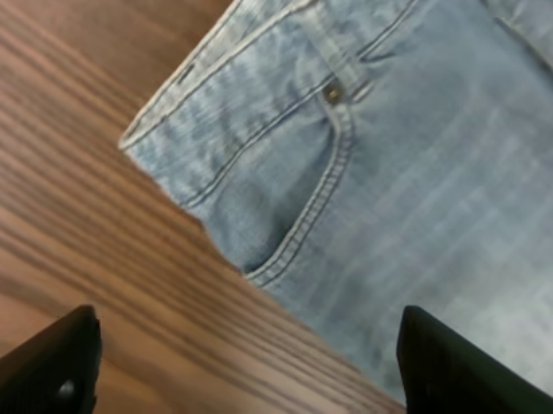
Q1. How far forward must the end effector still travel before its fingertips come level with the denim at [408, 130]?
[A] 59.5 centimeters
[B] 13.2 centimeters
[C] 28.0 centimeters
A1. [B]

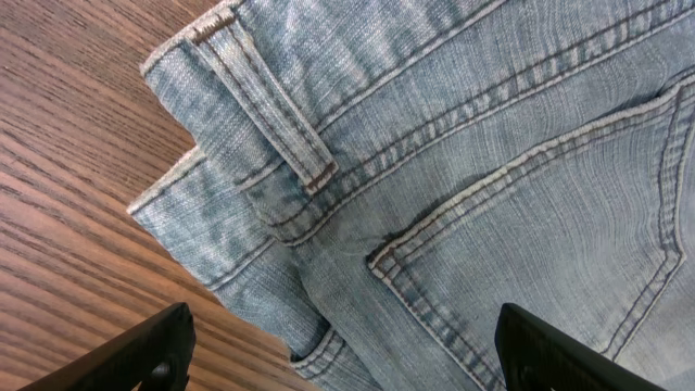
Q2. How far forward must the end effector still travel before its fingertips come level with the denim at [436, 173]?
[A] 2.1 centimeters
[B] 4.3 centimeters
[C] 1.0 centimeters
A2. [B]

